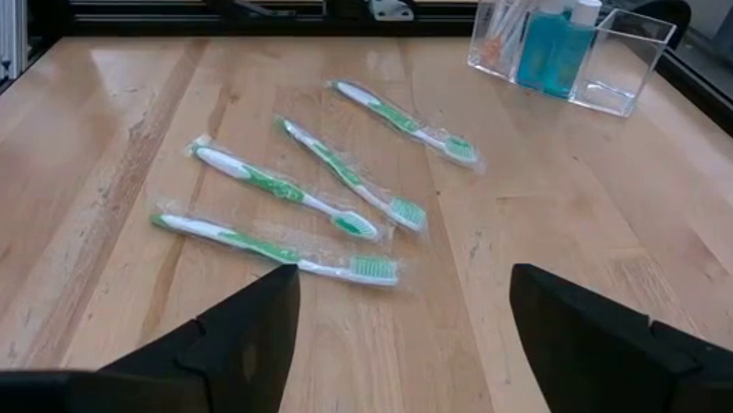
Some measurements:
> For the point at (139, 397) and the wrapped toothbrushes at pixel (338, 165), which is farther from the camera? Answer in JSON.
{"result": "wrapped toothbrushes at pixel (338, 165)"}
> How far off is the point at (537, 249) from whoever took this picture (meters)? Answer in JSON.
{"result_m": 0.310}
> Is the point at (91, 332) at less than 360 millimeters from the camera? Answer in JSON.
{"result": true}
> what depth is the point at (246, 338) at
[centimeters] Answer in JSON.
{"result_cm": 7.0}
